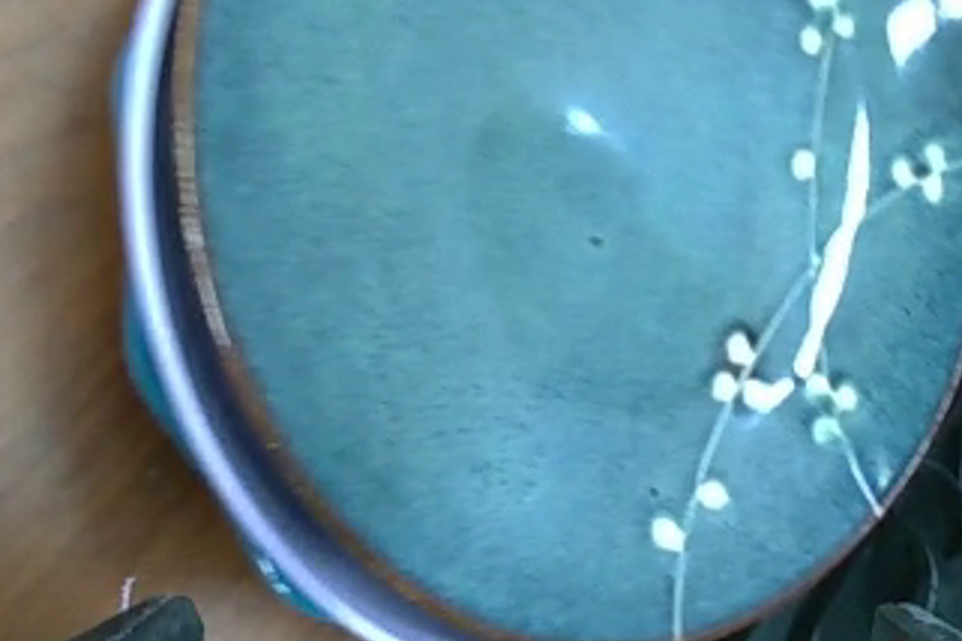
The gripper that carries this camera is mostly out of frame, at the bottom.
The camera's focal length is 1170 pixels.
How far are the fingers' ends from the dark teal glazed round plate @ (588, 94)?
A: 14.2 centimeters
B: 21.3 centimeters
A: 14.2 centimeters
